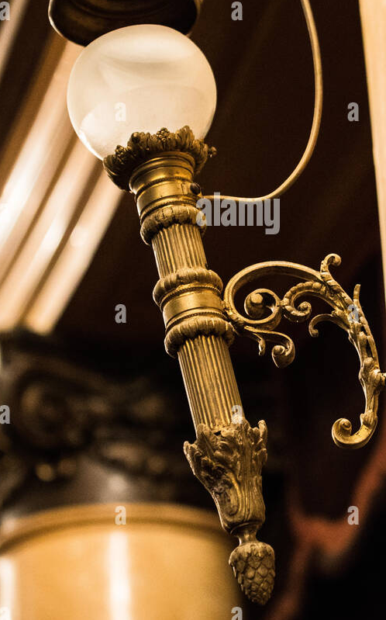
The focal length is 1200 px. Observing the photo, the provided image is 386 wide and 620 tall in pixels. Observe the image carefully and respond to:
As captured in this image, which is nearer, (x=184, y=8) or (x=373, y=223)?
(x=184, y=8)

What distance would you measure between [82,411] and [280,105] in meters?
1.67

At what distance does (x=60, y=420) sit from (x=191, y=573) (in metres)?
0.82

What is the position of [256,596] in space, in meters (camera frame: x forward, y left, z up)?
(1.29, -0.07, -0.30)

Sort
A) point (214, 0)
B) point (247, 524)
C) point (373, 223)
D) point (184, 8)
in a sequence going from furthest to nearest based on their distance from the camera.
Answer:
1. point (373, 223)
2. point (214, 0)
3. point (184, 8)
4. point (247, 524)

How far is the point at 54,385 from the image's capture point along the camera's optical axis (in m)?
4.96

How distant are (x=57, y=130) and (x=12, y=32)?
17.9 inches

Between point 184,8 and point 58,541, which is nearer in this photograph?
point 184,8

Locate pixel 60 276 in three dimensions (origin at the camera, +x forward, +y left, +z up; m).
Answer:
(4.91, 0.54, 0.14)

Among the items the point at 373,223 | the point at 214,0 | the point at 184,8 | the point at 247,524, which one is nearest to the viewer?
the point at 247,524

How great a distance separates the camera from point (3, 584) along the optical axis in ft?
16.3

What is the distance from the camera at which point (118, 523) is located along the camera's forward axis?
15.8 feet

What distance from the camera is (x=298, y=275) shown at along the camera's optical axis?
5.02ft

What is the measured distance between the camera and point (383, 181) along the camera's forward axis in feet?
6.42

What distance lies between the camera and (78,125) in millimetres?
1532

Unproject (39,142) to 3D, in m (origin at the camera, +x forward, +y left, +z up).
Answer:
(4.98, 0.63, 0.69)

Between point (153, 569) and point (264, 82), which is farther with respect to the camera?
point (153, 569)

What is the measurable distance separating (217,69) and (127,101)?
2.43 metres

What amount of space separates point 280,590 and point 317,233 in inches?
62.5

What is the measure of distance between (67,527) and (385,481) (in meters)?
1.32

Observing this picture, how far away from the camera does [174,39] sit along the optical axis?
4.93ft

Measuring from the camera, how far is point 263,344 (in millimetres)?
1423

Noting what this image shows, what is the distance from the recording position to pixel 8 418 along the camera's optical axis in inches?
195
